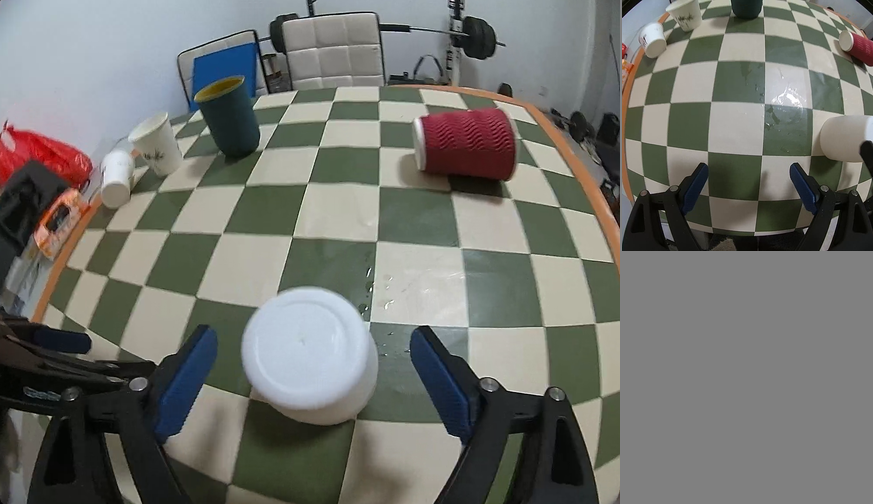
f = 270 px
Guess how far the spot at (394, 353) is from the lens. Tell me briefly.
Somewhere near 0.202 metres.

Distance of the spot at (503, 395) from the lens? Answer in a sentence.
The depth is 0.060 metres.

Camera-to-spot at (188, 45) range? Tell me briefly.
Approximately 0.972 metres.

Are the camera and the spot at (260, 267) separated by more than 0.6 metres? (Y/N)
N.

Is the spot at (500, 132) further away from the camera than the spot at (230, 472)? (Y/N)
Y.

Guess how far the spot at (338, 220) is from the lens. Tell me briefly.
Approximately 0.285 metres.

